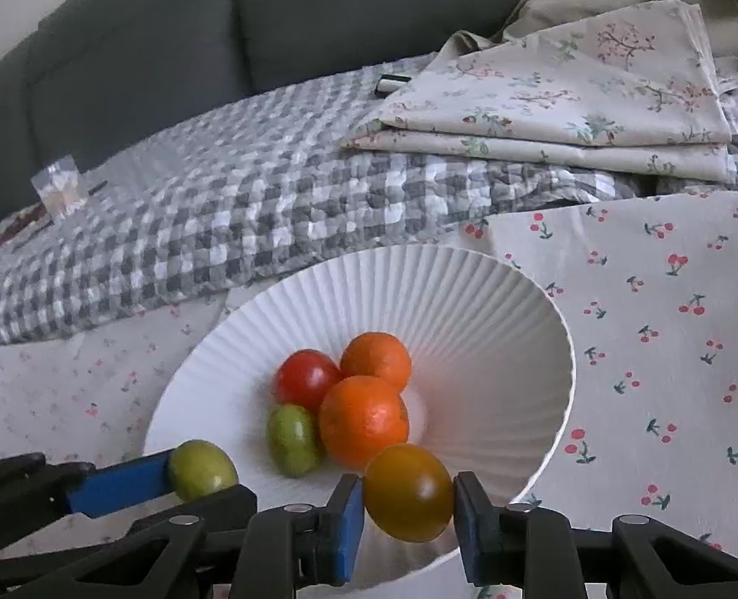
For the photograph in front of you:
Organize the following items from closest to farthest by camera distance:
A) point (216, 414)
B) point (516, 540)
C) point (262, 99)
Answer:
point (516, 540) → point (216, 414) → point (262, 99)

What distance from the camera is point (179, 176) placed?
0.529 metres

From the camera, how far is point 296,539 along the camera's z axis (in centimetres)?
8.6

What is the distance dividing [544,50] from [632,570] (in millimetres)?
493

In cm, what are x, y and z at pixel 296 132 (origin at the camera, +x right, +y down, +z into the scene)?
(-7.7, -17.6, 53.0)

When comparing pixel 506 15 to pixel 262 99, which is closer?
pixel 506 15

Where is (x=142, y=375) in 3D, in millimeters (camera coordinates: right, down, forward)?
(-174, 54, 370)

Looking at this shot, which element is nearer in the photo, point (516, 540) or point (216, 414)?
point (516, 540)

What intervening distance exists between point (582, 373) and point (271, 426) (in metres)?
0.150

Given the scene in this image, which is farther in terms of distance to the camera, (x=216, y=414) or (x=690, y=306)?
(x=216, y=414)

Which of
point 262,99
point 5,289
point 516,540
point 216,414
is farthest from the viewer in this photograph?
point 262,99

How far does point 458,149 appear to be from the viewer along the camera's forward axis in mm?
372

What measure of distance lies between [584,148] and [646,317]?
152 mm

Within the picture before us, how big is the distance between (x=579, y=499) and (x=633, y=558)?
13.5cm

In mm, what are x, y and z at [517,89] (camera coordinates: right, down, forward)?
(126, -188, 421)

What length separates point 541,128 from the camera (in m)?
0.349

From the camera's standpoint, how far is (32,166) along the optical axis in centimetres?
101.7

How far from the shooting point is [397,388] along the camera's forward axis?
0.804ft

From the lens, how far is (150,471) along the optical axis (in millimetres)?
192

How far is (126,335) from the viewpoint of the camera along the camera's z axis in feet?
1.405

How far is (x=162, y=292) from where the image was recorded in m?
0.430

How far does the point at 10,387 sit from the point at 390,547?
48.3 centimetres

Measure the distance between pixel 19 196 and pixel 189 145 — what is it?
67.6 centimetres
